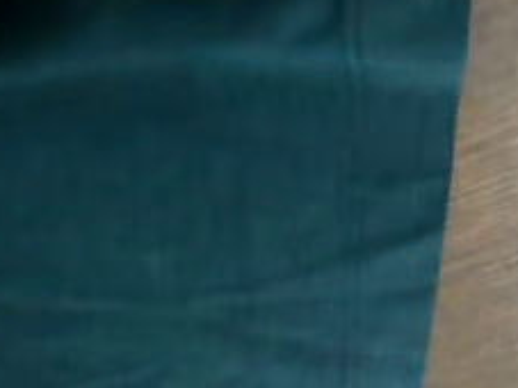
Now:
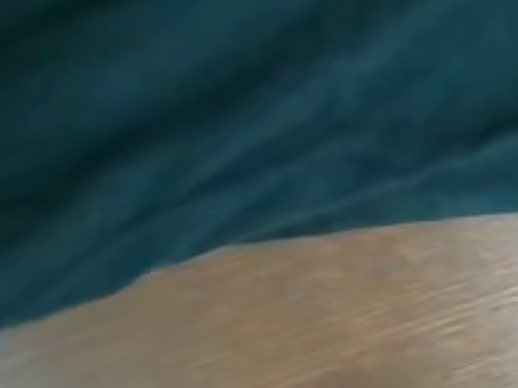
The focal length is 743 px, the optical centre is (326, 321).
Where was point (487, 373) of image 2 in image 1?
out of view
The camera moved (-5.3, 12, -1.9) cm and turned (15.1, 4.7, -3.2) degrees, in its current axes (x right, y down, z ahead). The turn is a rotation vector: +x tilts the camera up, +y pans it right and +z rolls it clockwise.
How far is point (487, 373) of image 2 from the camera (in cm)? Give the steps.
Match in image 1: out of view, so can't triangulate
Depth ≈ 26.0 cm
